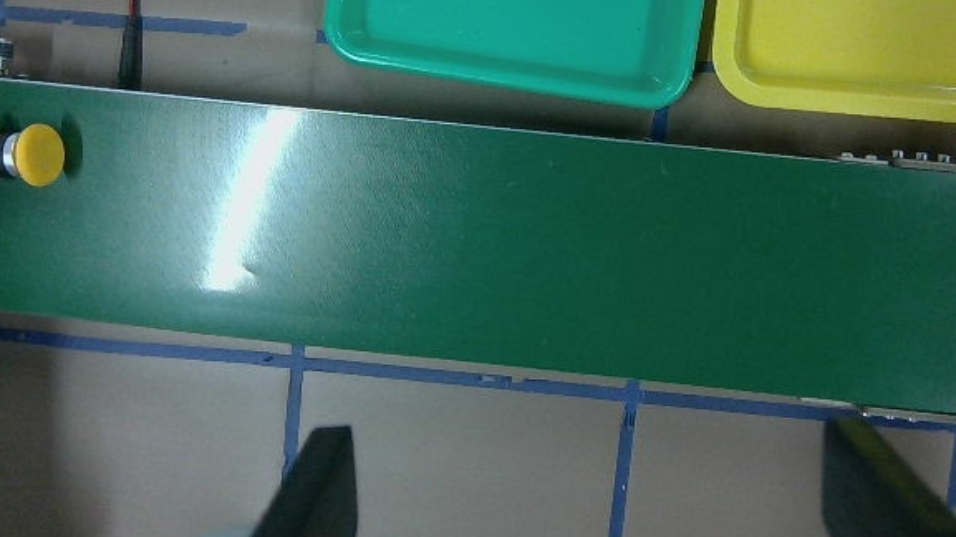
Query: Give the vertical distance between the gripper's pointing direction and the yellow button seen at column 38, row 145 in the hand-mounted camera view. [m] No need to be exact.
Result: up by 0.03 metres
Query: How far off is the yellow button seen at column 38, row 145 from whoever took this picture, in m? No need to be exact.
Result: 0.47 metres
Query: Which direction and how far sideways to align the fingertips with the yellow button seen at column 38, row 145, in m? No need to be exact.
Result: left by 0.31 metres
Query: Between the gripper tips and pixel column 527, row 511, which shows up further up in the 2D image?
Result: the gripper tips
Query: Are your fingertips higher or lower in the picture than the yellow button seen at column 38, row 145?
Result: lower
